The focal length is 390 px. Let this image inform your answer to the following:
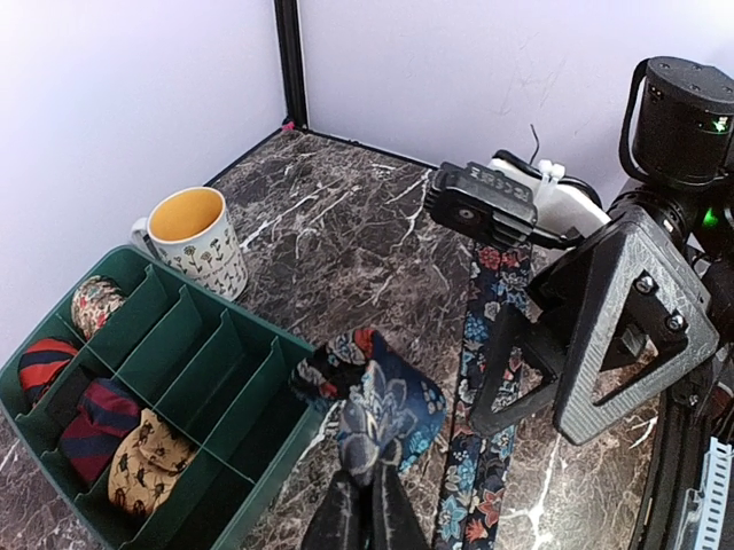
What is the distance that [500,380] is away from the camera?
20.3cm

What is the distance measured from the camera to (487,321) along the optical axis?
0.424 m

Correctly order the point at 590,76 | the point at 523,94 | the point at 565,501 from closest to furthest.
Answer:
the point at 565,501, the point at 590,76, the point at 523,94

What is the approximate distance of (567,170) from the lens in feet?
1.812

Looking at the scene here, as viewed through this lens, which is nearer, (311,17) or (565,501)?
(565,501)

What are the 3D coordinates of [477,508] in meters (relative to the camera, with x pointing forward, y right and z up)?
(0.296, 0.106, -0.205)

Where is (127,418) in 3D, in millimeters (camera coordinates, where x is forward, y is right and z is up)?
(285, -198, -123)

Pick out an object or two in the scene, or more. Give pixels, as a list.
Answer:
- green tray [247, 481]
- floral tie [390, 413]

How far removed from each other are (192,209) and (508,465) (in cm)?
42.1

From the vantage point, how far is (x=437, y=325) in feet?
1.400

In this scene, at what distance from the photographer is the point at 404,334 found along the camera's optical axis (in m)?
0.421

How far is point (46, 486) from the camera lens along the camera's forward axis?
0.957ft

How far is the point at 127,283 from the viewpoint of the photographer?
41.5 centimetres

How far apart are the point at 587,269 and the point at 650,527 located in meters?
0.325

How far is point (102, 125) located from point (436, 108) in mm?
513

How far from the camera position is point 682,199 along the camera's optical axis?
16.7 cm

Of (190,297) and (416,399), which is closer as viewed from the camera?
(416,399)

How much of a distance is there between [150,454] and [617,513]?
0.422 meters
